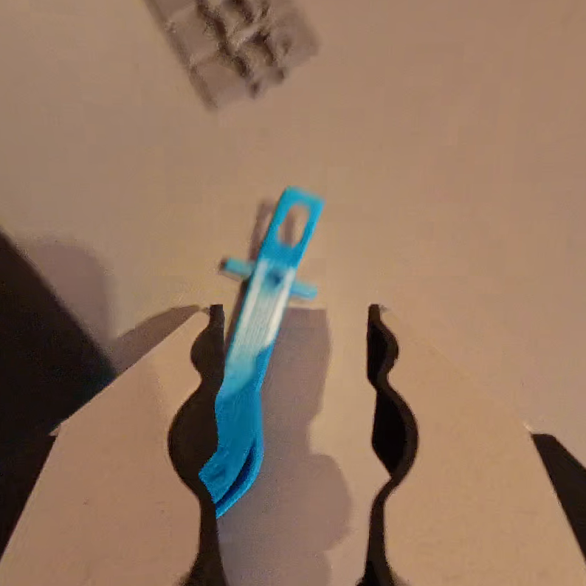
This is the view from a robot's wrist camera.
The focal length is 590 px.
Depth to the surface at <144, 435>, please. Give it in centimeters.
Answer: Somewhere near 9.0 centimeters.
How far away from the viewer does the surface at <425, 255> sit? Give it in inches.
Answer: Roughly 7.7 inches.
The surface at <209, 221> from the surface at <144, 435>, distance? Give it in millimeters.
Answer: Looks like 101 millimeters.
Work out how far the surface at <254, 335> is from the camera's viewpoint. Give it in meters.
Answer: It's about 0.172 meters away.
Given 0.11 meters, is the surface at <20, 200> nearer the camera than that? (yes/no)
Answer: No.
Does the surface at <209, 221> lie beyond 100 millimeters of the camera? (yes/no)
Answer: Yes.
